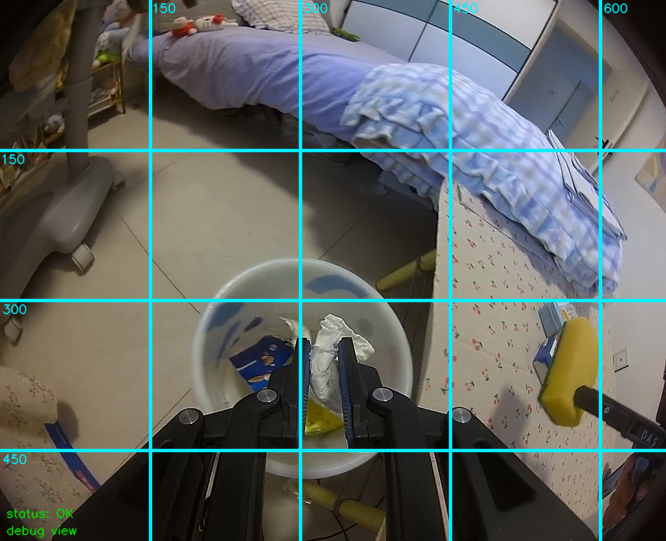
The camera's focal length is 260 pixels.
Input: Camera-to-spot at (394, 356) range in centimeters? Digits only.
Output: 23
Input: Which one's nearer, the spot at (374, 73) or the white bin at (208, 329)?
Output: white bin at (208, 329)
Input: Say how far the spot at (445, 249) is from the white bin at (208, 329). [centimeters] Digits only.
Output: 28
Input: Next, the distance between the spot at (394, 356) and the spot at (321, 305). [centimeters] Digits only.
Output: 10
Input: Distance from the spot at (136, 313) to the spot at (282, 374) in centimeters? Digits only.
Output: 51
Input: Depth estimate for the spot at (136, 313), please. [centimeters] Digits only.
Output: 43
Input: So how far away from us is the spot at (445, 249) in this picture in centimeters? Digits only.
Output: 30
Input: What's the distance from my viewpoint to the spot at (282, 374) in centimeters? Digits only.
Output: 9
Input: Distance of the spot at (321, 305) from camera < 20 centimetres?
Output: no
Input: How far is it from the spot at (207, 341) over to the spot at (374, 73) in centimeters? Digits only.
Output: 59
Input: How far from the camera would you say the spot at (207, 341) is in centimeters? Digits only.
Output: 17
